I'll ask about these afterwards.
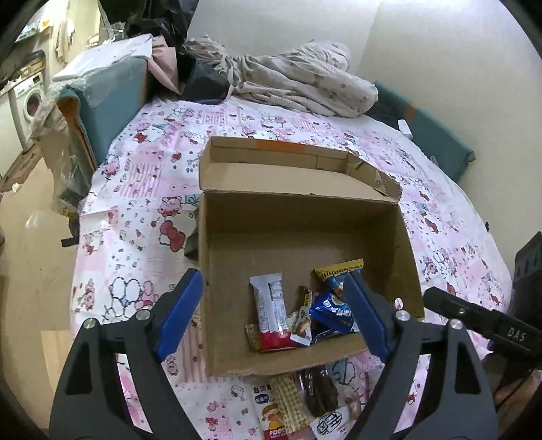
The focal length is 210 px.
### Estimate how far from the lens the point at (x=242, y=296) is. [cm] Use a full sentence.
Seen from the camera, the point at (x=242, y=296) lies at a depth of 26.5 centimeters.

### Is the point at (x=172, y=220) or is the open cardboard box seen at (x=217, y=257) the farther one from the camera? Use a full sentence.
Of the point at (x=172, y=220) and the open cardboard box seen at (x=217, y=257), the one with the larger depth is the point at (x=172, y=220).

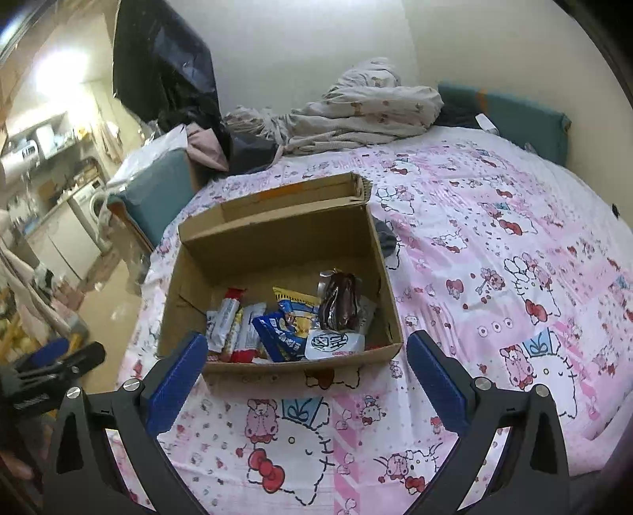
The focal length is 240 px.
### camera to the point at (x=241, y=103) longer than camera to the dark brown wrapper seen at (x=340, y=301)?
Yes

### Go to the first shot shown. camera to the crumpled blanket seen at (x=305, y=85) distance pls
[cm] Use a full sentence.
The crumpled blanket seen at (x=305, y=85) has a depth from the camera of 81.2 centimeters.

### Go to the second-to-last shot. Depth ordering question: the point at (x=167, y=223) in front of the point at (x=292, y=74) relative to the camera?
Yes

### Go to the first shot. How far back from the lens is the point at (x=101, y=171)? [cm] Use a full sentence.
From where the picture was taken, the point at (x=101, y=171) is about 34.2 centimeters away.

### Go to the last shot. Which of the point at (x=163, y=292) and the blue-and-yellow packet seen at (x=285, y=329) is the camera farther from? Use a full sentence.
Between the point at (x=163, y=292) and the blue-and-yellow packet seen at (x=285, y=329), the greater distance from the camera belongs to the point at (x=163, y=292).

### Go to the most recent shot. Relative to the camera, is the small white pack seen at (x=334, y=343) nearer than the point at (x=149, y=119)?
Yes

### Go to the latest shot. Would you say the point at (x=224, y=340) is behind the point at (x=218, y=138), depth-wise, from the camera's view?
No

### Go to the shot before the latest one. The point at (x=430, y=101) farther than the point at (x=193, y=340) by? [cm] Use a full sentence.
The front-to-back separation from the point at (x=193, y=340) back to the point at (x=430, y=101) is 63.5 centimeters.

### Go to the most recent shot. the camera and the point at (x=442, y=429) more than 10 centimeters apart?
Yes

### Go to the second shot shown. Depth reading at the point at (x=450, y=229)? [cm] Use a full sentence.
From where the picture was taken, the point at (x=450, y=229) is about 39.6 centimeters away.

